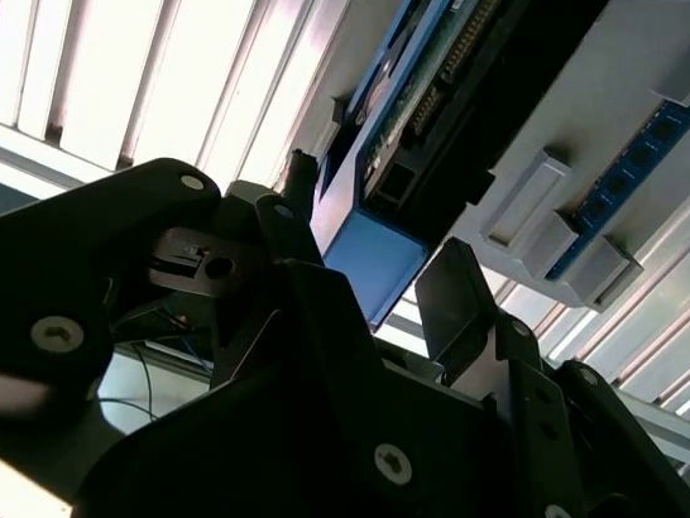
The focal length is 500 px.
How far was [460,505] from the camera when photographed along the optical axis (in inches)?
2.72

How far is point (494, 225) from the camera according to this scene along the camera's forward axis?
276 mm

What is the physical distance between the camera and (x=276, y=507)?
0.196 feet

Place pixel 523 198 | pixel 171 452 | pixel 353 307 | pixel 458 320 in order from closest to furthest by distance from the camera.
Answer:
pixel 171 452
pixel 353 307
pixel 458 320
pixel 523 198

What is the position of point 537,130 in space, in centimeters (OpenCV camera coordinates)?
(9.8, -6.6, 25.5)

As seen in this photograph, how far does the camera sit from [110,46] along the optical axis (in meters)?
0.245

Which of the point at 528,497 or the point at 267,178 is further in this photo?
the point at 267,178

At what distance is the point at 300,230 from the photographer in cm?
10.9

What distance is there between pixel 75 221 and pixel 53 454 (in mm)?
37

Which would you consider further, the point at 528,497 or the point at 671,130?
the point at 671,130

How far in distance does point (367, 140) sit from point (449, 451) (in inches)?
3.74

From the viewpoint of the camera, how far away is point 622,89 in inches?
9.61

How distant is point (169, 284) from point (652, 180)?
0.884 ft

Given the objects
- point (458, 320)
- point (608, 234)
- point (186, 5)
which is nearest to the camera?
point (458, 320)

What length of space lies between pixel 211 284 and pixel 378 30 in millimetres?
180

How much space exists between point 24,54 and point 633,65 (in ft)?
0.985

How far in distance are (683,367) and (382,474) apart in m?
0.370

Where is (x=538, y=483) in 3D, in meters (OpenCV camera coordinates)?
(0.028, 0.032, 0.071)

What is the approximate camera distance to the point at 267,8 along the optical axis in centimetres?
23.5

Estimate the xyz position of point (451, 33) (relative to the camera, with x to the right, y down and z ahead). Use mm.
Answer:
(24, -50, 111)

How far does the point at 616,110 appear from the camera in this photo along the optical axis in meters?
0.250

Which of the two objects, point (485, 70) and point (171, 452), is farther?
point (485, 70)

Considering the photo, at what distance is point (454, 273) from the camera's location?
0.469 ft
